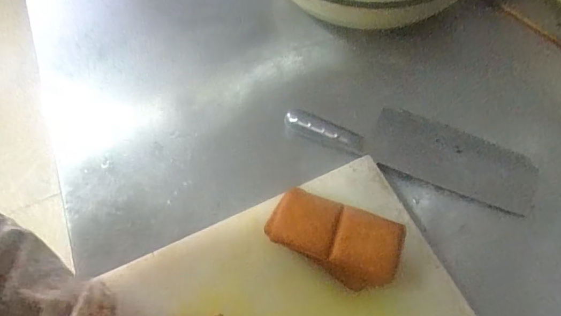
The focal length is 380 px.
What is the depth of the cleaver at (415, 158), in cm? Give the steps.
Edges: (286, 112), (532, 203)
Physical size: about 34.0 cm
Apparent size = sqrt((532 - 286)^2 + (203 - 112)^2) = 262 px
Distance = focal length * physical size / apparent size = 380 * 34.0 / 262 = 49.3 cm
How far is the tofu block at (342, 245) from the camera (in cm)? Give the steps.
Edges: (268, 218), (398, 267)
Physical size: about 14.4 cm
Apparent size = sqrt((398 - 268)^2 + (267 - 218)^2) = 139 px
Distance = focal length * physical size / apparent size = 380 * 14.4 / 139 = 39.4 cm
